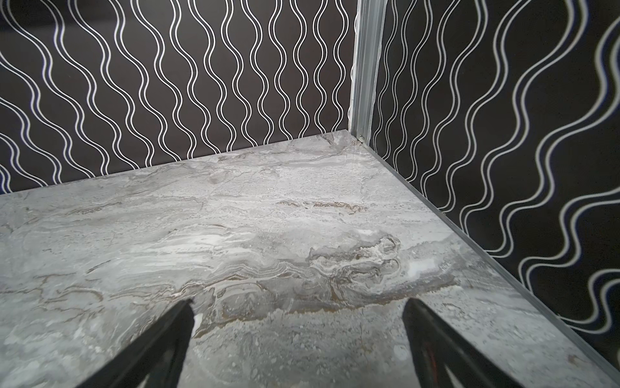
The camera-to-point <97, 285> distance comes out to 22.9cm.
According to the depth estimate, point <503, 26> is 21.8cm from the camera.
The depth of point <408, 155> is 39.6cm.
